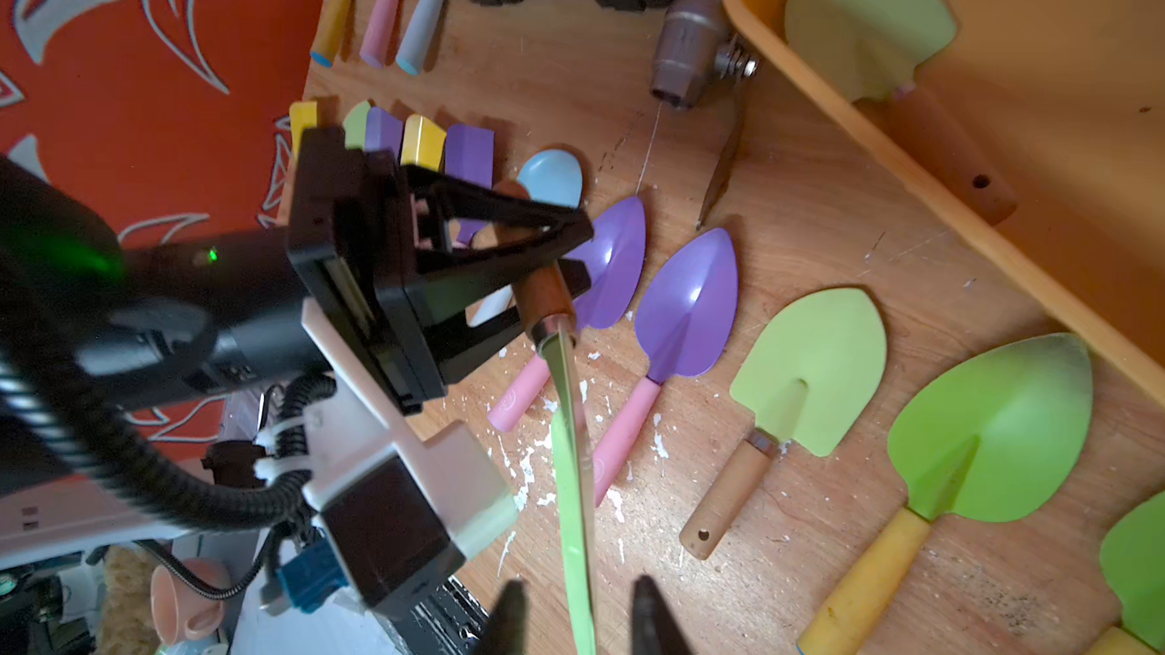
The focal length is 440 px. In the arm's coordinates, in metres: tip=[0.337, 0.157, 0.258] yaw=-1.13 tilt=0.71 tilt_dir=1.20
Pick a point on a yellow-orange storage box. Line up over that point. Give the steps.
Yellow-orange storage box: at (1079, 246)
Spot straight below the gripper: (753, 451)
Offset right in the image ≈ 0.153 m
Offset up in the image ≈ 0.109 m
Image right, in the arm's axes = (cos(yaw), sin(yaw)) = (cos(-1.13), sin(-1.13)) = (0.427, -0.904)
Image up, in the arm's axes = (-sin(yaw), cos(yaw)) = (0.904, 0.427)
Move = offset right × image right + offset up × image up = 0.153 × (0.427, -0.904) + 0.109 × (0.904, 0.427) = (0.164, -0.092) m
Goal = tip + move = (0.337, 0.157) + (0.164, -0.092) = (0.501, 0.065) m
Length of the move = √(0.164² + (-0.092)²) = 0.188 m
Lined up before moving (within 0.02 m)? 0.188 ≥ 0.02, so no
